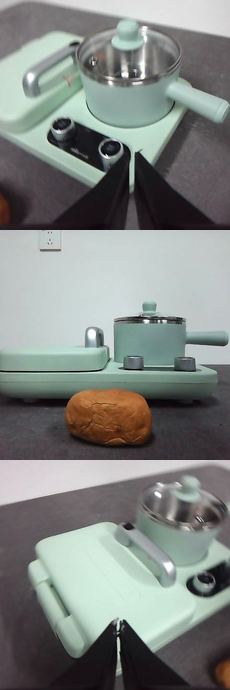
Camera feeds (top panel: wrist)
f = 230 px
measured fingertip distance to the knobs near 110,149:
7.3 in.
